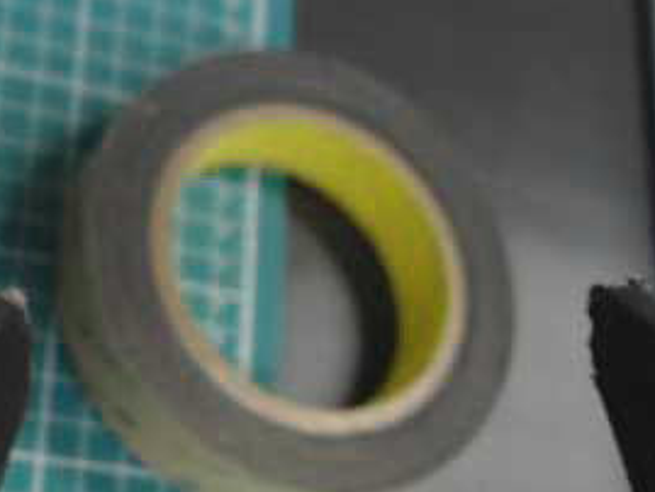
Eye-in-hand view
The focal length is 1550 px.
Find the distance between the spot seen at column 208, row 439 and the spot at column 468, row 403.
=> 6.9 centimetres
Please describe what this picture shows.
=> A slightly blurred roll of grey tape with a yellow inner core lies across a teal gridded mat and a dark grey surface, with dark gripper tips visible at the left and right edges.
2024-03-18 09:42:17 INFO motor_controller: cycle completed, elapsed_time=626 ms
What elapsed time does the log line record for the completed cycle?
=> The log line records an elapsed time of 626 ms.
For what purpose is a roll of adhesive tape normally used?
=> Sticking or sealing things together
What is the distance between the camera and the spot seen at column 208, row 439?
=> 35.0 centimetres
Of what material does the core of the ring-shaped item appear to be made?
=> Cardboard, most likely
